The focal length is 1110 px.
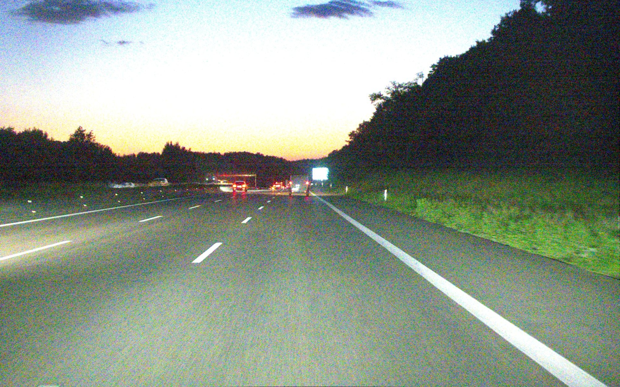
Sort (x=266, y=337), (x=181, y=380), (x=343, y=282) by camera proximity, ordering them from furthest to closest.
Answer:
(x=343, y=282)
(x=266, y=337)
(x=181, y=380)

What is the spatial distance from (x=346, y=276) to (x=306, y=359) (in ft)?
26.1

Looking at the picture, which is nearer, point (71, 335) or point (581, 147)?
point (71, 335)

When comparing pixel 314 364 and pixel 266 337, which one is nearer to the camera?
pixel 314 364

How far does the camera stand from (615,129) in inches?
1862

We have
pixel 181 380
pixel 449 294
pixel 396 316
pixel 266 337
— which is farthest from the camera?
pixel 449 294

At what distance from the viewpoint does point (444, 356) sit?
964 centimetres

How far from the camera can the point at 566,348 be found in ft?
33.5

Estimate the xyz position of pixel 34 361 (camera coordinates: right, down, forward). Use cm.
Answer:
(-225, 140, 910)

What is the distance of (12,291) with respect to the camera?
564 inches

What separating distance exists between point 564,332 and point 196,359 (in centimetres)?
405

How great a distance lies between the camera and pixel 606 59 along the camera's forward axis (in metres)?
77.7

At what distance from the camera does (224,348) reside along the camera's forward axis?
986 centimetres

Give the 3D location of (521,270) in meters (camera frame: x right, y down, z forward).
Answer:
(3.67, 1.38, 19.00)

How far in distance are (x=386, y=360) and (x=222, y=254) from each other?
12.9 metres

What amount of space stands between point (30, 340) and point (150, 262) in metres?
9.11

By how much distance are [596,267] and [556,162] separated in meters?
30.1

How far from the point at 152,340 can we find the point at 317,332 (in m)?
1.67

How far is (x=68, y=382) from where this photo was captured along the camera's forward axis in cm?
816

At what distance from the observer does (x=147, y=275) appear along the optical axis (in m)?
17.0

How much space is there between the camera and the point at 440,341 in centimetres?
1051

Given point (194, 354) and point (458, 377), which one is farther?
point (194, 354)

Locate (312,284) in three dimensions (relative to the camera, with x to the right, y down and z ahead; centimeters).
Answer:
(6, 136, 1600)
